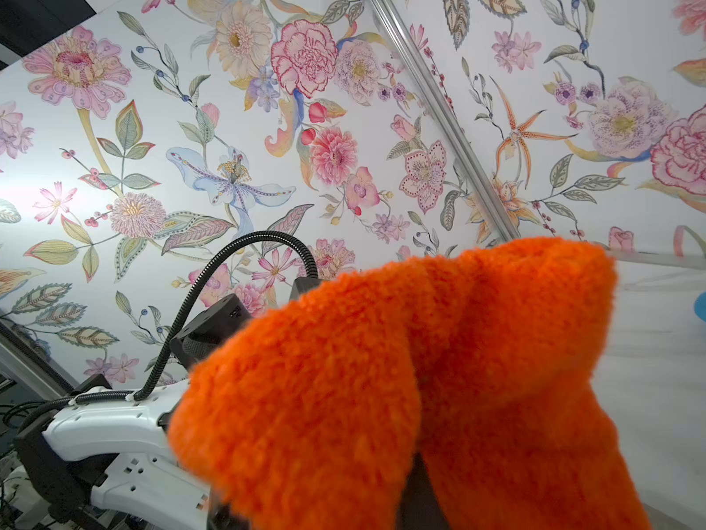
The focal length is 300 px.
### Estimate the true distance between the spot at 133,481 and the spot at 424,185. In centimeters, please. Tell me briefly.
It comes to 76 cm.

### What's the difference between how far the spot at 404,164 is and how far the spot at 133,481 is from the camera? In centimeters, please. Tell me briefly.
Just about 46 cm.

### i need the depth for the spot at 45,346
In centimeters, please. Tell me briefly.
I'd estimate 64 cm.

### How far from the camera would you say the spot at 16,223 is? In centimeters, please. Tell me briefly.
Roughly 60 cm from the viewpoint.

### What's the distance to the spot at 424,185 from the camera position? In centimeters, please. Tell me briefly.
Depth: 80 cm.

